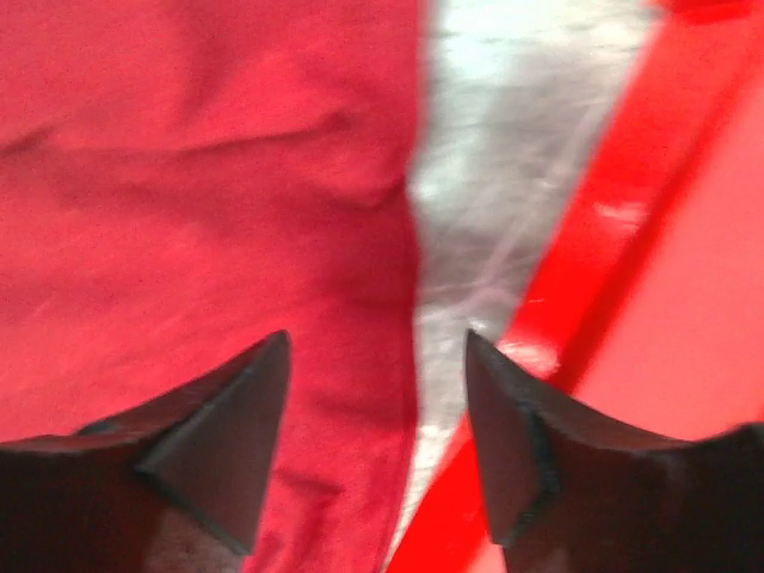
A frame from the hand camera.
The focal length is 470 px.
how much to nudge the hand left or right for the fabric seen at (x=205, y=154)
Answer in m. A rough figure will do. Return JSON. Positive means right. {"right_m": -0.06}
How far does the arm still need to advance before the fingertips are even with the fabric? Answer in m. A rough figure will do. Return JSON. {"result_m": 0.05}
